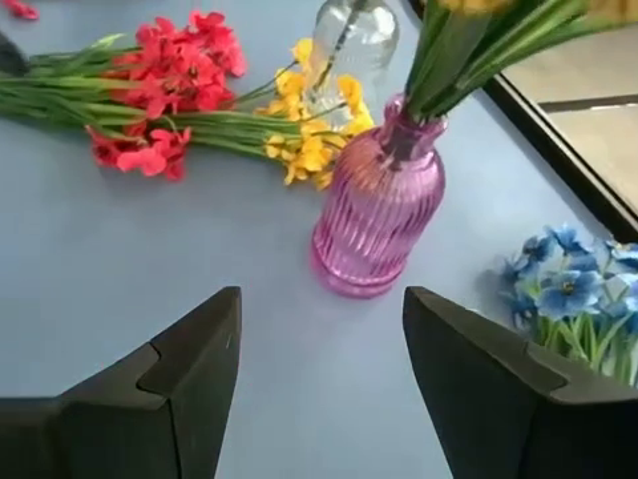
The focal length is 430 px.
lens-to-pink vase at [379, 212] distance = 22 cm.
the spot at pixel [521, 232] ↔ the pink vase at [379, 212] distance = 18 cm.
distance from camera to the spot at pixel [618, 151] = 187 cm.
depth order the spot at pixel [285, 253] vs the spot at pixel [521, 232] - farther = The spot at pixel [521, 232].
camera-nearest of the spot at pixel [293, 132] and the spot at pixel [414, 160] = The spot at pixel [414, 160].
